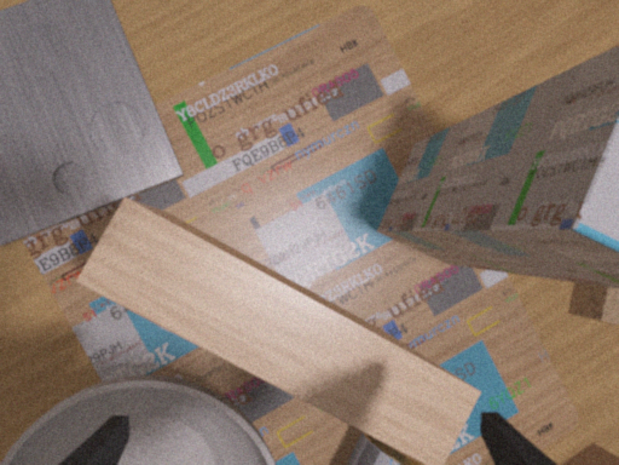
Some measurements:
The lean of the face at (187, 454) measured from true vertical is 90°.
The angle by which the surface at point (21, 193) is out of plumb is 90°.
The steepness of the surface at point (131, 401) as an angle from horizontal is 43°.
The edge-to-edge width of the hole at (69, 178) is 2.1 centimetres.
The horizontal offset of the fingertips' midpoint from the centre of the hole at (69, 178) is 15.2 centimetres.
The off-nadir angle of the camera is 8°.
